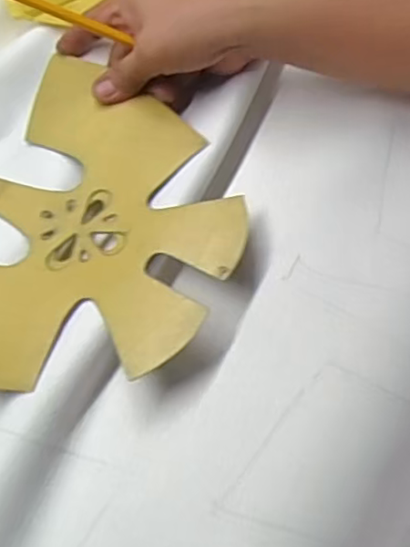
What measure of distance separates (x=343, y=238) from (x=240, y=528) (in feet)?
0.55

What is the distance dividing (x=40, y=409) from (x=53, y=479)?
0.115ft

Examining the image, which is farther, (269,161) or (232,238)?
(269,161)

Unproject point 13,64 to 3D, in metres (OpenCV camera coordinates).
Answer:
(-0.139, -0.152, 0.429)

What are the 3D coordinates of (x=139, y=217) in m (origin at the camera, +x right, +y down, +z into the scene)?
(-0.039, -0.034, 0.363)

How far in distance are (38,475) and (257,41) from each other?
10.60 inches

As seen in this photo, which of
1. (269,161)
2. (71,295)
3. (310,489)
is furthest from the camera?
(269,161)

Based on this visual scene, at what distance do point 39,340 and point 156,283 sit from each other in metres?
0.07

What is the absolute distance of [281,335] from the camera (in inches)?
13.66

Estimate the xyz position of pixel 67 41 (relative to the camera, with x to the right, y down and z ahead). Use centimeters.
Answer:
(-9.8, -16.6, 41.9)

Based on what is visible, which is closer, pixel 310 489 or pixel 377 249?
pixel 310 489

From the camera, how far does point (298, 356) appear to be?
34.0 cm

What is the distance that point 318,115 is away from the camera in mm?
401

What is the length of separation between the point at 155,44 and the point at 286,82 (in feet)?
0.34

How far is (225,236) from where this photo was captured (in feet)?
1.13

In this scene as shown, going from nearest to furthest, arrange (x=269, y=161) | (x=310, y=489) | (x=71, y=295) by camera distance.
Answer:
(x=310, y=489), (x=71, y=295), (x=269, y=161)

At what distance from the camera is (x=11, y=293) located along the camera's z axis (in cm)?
36.1

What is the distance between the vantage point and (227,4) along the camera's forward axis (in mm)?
344

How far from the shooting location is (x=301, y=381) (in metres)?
0.34

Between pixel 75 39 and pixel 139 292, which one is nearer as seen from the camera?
pixel 139 292

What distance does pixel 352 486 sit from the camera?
0.32 m

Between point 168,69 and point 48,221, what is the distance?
0.12 metres

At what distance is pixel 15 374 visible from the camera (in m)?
0.34
